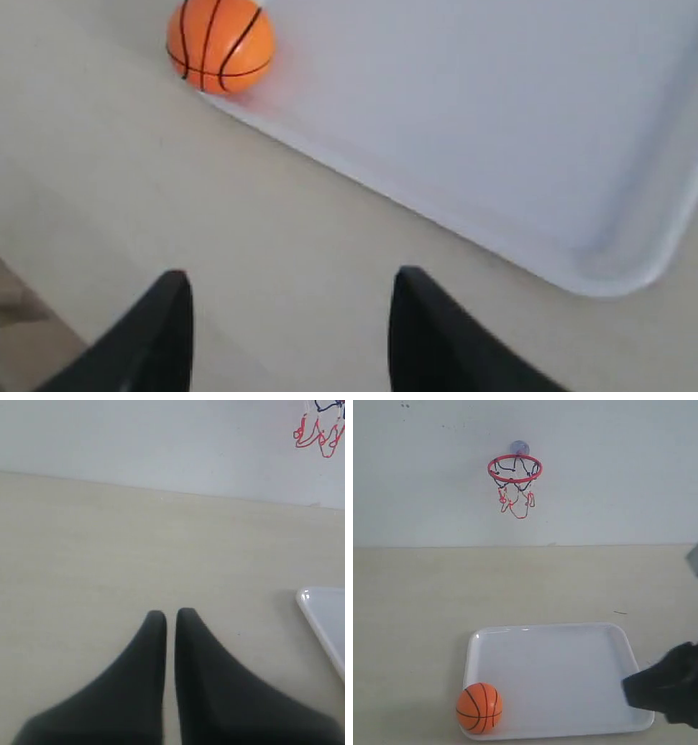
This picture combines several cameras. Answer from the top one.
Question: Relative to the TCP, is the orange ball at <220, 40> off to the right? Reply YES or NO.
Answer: NO.

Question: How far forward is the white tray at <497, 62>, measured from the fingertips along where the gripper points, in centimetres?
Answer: 21.8 centimetres.

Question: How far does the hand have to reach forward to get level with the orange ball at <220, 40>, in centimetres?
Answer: 21.6 centimetres.

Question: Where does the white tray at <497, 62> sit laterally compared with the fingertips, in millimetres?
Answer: Right by 109 millimetres.

